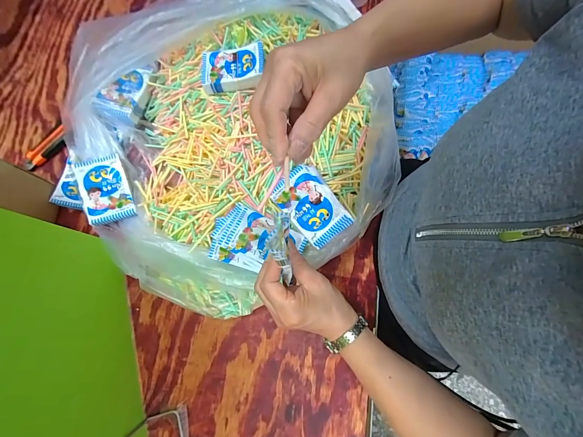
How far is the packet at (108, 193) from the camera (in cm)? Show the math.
Opposite edges: (97, 158), (113, 222)
Real size ≈ 11.0 cm
Size in pixels = √((113 - 97)² + (222 - 158)²) = 66 px
Focal length ≈ 300 px
Depth = focal length × real size / size in pixels = 300 × 11.0 / 66 = 50.0 cm
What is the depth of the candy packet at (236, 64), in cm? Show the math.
Opposite edges: (201, 75), (264, 62)
Real size ≈ 11.2 cm
Size in pixels = √((264 - 201)² + (75 - 62)²) = 64 px
Depth = focal length × real size / size in pixels = 300 × 11.2 / 64 = 52.5 cm
